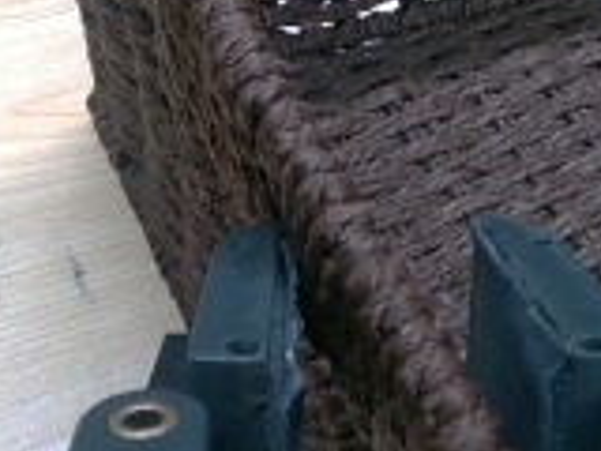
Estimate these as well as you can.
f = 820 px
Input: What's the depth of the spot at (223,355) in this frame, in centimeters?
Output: Approximately 7.5 centimeters.
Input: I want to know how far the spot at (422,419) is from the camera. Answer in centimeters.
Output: Approximately 7.6 centimeters.
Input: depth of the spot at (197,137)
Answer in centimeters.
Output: Approximately 13.9 centimeters.
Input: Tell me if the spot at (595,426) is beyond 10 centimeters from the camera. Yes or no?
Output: No.
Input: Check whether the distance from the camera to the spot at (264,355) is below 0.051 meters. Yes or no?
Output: No.
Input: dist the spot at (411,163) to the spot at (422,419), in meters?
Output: Approximately 0.165 meters.
